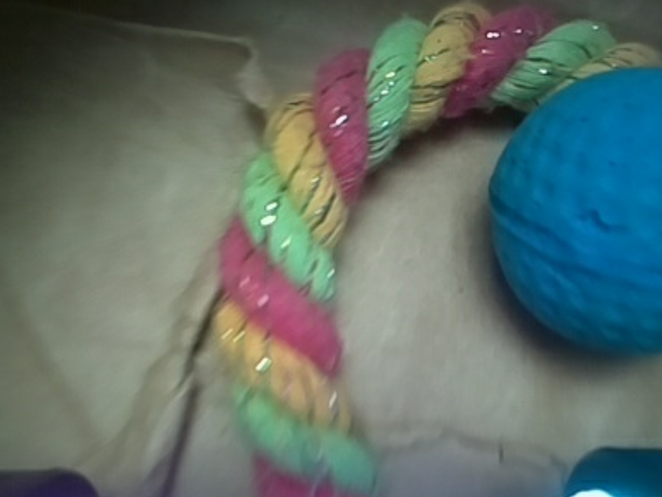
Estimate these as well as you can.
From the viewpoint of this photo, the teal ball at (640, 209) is 6.8 centimeters away.
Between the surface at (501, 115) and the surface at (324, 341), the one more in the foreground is the surface at (324, 341).
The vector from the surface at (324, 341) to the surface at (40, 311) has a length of 4.9 centimeters.
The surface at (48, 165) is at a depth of 9.7 centimeters.
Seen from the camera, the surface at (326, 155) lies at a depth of 8.9 centimeters.
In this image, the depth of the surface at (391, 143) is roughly 9.5 centimeters.
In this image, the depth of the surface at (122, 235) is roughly 9.5 centimeters.
